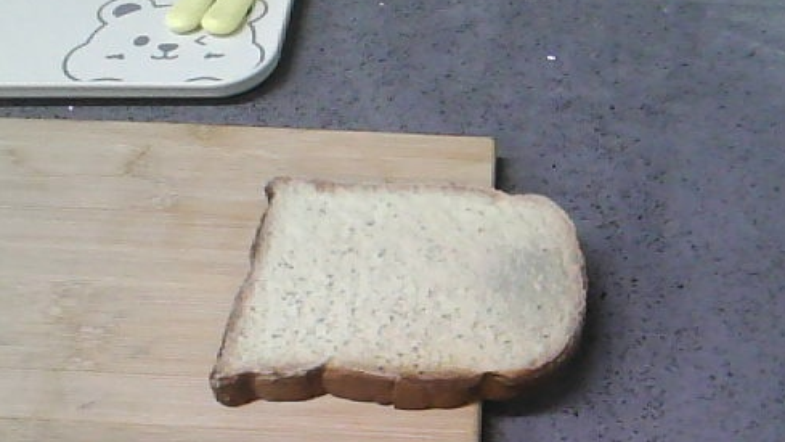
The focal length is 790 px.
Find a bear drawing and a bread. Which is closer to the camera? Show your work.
Bear drawing: at (130, 47), depth ≈ 46.7 cm
Bread: at (408, 296), depth ≈ 31.3 cm
Compare the depths: 31.3 < 46.7
Answer: bread
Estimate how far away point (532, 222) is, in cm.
33.5
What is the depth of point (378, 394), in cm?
29.7
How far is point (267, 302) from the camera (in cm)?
31.1
